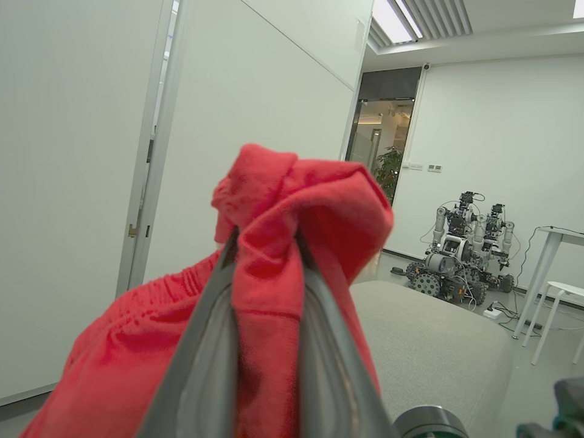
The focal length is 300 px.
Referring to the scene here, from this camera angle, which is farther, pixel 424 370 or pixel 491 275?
pixel 491 275

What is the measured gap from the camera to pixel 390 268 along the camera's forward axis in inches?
134.75

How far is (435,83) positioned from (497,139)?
3.532ft

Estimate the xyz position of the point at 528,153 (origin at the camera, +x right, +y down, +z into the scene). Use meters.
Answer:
(2.522, -0.701, 3.371)

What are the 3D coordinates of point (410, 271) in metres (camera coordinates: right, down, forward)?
(1.027, 0.459, 2.748)

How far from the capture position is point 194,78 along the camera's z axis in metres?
0.819

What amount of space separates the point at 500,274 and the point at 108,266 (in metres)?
3.814

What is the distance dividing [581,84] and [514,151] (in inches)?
33.61

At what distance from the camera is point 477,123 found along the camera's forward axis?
3.688 meters

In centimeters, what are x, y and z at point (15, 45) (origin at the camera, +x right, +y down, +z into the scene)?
(-53.3, -33.7, 48.6)

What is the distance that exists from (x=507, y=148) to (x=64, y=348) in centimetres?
422.2

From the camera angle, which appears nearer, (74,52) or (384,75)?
(74,52)

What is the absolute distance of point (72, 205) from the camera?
639 mm

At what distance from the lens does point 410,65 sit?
4125mm

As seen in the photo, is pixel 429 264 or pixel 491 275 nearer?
pixel 429 264

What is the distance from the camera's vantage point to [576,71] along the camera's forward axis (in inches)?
123.81

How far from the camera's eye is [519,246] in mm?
3369

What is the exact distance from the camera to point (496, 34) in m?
3.210

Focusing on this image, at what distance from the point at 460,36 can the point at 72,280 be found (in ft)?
14.060

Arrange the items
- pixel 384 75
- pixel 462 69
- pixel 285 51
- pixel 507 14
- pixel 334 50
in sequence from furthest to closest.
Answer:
pixel 384 75 → pixel 462 69 → pixel 507 14 → pixel 334 50 → pixel 285 51

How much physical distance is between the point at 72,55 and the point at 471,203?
2974 mm

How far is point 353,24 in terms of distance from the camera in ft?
4.620

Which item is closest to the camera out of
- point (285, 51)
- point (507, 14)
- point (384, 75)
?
point (285, 51)
